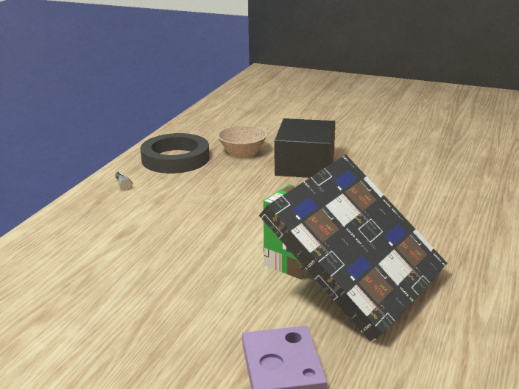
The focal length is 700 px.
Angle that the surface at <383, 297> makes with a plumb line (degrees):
54
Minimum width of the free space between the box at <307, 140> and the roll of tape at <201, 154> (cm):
12
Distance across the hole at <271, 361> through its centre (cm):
2
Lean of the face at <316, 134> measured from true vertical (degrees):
90
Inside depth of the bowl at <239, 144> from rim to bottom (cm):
3
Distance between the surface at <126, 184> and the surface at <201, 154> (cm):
14
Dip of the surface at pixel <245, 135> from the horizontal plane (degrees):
60
